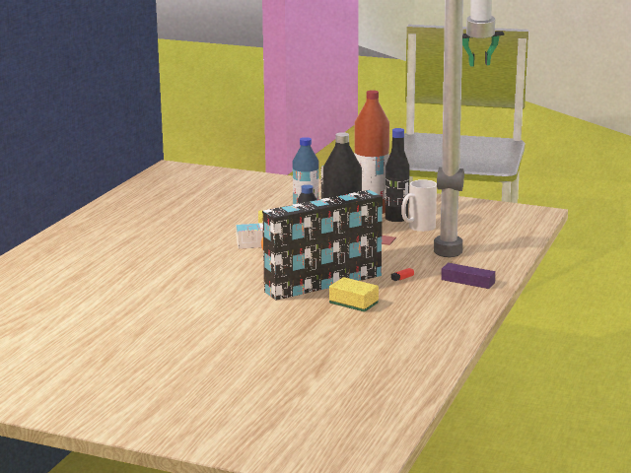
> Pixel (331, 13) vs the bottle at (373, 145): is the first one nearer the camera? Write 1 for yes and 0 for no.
0
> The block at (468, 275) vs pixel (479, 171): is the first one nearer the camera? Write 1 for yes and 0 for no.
1
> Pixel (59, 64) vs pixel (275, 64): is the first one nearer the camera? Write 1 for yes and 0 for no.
1
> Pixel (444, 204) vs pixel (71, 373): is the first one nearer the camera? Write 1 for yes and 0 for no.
0
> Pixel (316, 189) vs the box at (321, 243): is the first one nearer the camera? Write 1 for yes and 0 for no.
0
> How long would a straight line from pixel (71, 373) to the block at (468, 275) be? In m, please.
0.91
